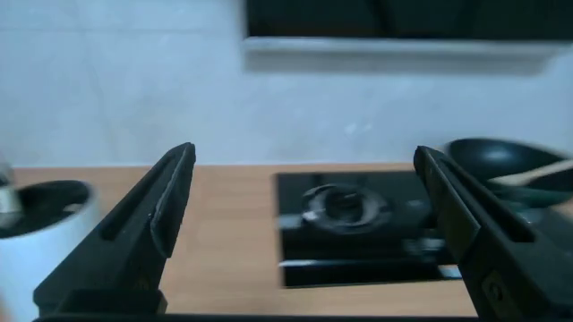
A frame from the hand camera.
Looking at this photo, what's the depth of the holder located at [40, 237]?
37.9 centimeters
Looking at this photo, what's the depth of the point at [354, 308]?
52.2 centimeters
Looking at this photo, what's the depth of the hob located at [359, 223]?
71.4 centimeters
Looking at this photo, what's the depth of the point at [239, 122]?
91.7 centimeters
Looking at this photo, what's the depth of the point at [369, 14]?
73.2 centimeters
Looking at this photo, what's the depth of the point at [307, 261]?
60.8 centimeters
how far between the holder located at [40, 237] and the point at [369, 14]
79.3 centimeters
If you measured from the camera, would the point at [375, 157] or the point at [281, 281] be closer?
The point at [281, 281]
